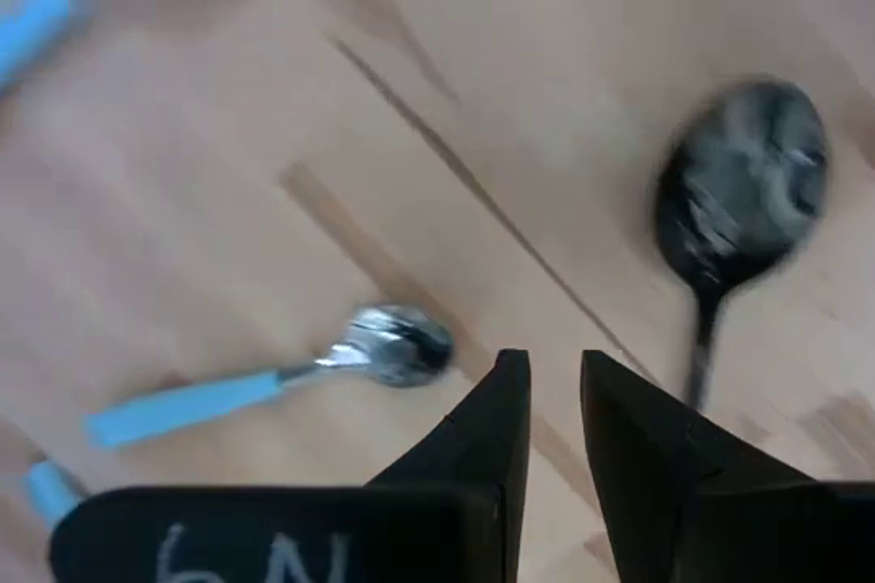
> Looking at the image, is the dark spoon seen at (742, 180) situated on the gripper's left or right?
Right.
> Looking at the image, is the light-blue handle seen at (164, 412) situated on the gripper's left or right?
Left.
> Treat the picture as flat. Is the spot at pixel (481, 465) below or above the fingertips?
Below.
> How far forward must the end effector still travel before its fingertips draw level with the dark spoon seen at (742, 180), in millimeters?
About 25 millimeters.
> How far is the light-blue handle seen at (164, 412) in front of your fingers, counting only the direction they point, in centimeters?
About 6.7 centimeters.
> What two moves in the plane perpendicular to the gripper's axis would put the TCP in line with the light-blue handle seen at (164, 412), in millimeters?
139 millimeters to the left, then 54 millimeters down.
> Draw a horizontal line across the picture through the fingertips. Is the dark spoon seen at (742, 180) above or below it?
Above.
